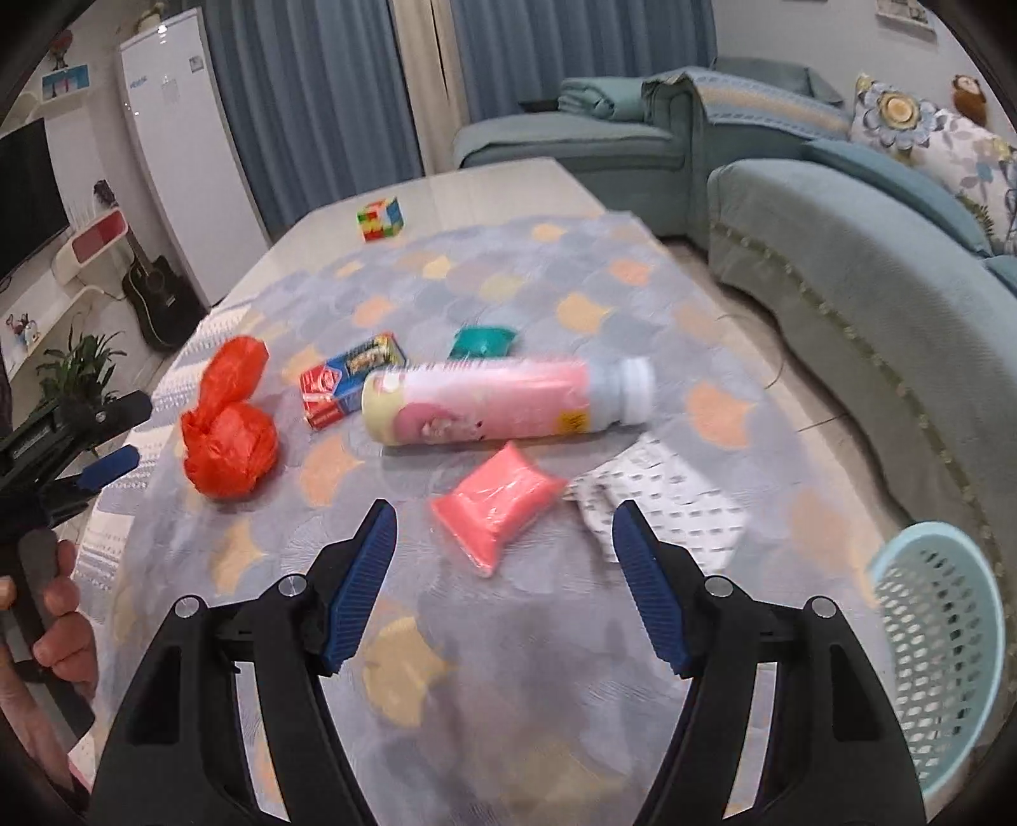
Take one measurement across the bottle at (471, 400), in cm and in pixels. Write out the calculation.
Real span ≈ 17.0 cm
Edges: (362, 408), (654, 389)
Apparent span = √((654 - 362)² + (408 - 389)²) = 293 px
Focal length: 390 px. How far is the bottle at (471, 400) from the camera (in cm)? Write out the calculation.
Distance from the camera = focal length · real span / apparent span = 390 · 17.0 / 293 = 22.6 cm
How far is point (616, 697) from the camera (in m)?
0.13
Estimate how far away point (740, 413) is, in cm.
23.0
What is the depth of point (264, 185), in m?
1.62
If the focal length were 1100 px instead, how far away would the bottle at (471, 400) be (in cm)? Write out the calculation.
Distance from the camera = focal length · real span / apparent span = 1100 · 17.0 / 293 = 63.8 cm
